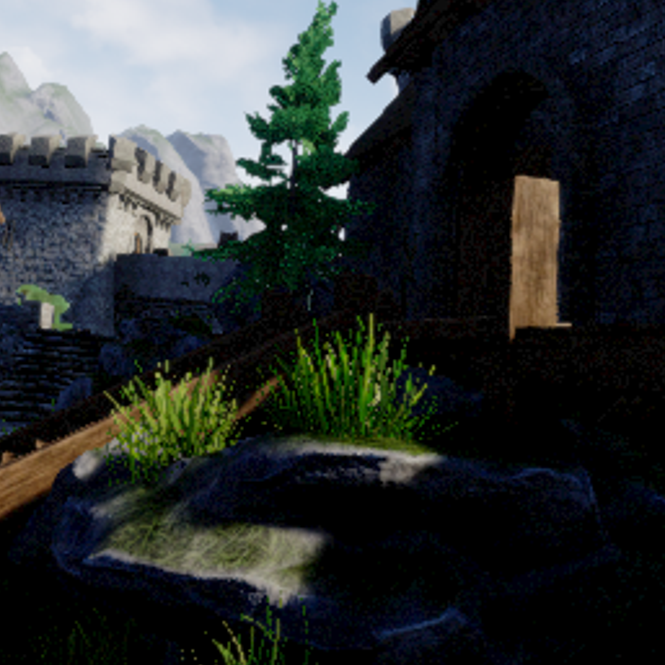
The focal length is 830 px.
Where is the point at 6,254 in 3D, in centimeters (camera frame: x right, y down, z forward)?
(-2011, -488, 4963)

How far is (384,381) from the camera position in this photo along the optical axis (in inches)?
202

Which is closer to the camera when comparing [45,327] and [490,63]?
[490,63]

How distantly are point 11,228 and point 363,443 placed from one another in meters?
49.5

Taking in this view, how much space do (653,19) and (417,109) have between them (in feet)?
19.1

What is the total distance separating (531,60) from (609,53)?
1.23 metres

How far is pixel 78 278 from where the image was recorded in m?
48.6

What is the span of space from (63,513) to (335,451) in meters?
2.13

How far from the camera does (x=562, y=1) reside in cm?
1003

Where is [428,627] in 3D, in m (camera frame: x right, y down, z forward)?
(0.42, 1.29, 4.24)

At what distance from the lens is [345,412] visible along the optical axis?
5252 mm

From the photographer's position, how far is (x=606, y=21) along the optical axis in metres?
9.19

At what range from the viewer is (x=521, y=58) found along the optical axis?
10386mm

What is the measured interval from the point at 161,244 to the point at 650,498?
53.9 metres

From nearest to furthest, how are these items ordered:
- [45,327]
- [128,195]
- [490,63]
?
[490,63], [45,327], [128,195]

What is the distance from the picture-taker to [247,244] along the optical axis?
2154 centimetres

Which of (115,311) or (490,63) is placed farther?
(115,311)

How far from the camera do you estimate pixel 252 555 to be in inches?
186

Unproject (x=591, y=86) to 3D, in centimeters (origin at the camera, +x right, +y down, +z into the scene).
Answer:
(297, -287, 942)

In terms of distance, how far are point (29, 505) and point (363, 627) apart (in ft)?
13.8

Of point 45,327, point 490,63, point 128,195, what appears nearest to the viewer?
point 490,63

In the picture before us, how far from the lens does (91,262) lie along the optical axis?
159 feet

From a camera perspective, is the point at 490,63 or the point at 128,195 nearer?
the point at 490,63
